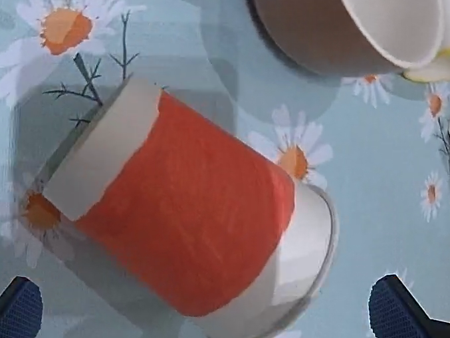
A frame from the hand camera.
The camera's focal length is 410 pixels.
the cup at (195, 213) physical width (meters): 0.060
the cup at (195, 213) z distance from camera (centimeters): 12.2
